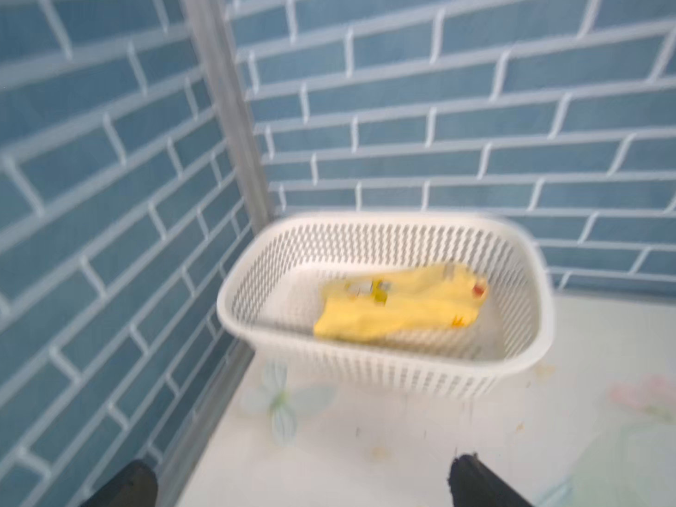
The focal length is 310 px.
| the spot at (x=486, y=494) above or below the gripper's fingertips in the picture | below |
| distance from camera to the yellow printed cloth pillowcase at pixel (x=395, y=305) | 369mm |
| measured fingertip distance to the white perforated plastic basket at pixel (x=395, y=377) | 257mm |
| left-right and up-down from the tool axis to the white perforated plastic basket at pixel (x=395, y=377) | right: 99mm, then down: 145mm |
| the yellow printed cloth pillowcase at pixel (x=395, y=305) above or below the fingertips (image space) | above |
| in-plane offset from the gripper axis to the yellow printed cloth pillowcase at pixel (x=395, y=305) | right: 111mm, then down: 103mm |
